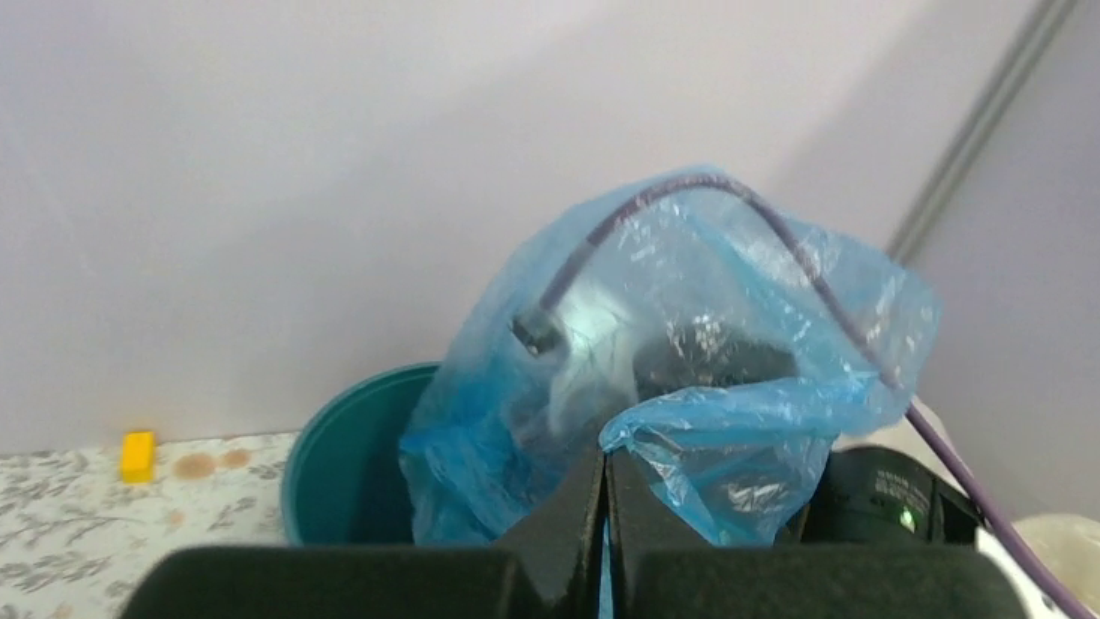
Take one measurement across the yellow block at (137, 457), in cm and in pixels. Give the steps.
Real size ≈ 5.5 cm
Edge pixels: (137, 432), (137, 483)
Size in pixels = 483 - 432 = 51 px
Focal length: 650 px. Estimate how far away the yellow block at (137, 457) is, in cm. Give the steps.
Depth = focal length * real size / size in pixels = 650 * 5.5 / 51 = 70.1 cm
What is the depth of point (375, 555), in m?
0.034
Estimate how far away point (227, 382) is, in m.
0.694
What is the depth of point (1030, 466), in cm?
81.6
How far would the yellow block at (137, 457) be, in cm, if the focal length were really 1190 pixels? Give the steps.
Depth = focal length * real size / size in pixels = 1190 * 5.5 / 51 = 128.3 cm
